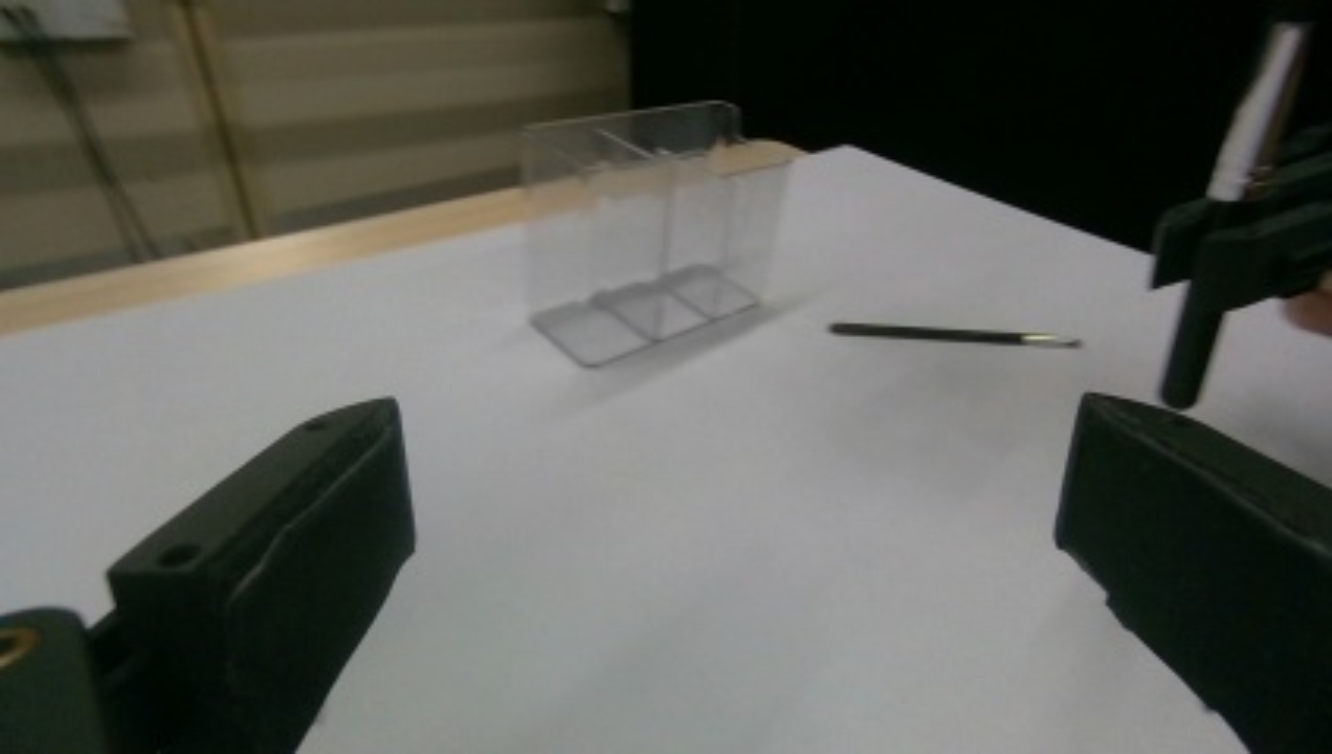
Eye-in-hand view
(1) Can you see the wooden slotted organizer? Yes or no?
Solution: No.
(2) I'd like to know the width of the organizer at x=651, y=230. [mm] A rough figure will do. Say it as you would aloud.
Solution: One hundred thirty-one millimetres.
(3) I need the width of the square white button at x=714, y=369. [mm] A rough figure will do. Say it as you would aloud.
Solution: Not visible.
